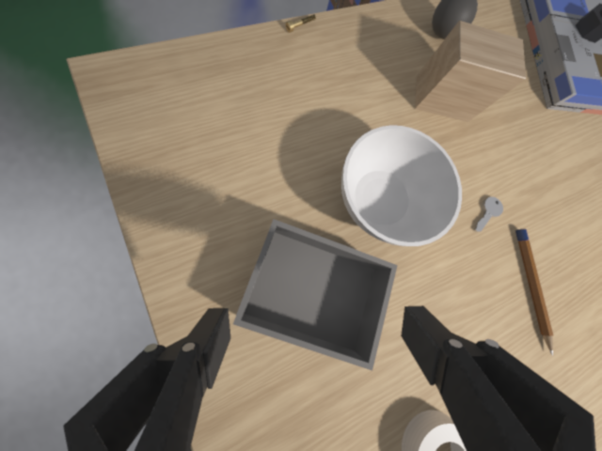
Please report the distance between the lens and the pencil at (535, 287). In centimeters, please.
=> Its depth is about 23.0 centimeters.
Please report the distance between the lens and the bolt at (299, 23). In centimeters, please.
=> Its depth is about 25.1 centimeters.
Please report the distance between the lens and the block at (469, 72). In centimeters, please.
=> Its depth is about 20.9 centimeters.
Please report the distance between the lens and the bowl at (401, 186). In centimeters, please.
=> Its depth is about 23.3 centimeters.
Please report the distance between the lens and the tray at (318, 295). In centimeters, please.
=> Its depth is about 20.1 centimeters.
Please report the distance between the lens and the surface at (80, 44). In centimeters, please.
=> Its depth is about 119.3 centimeters.
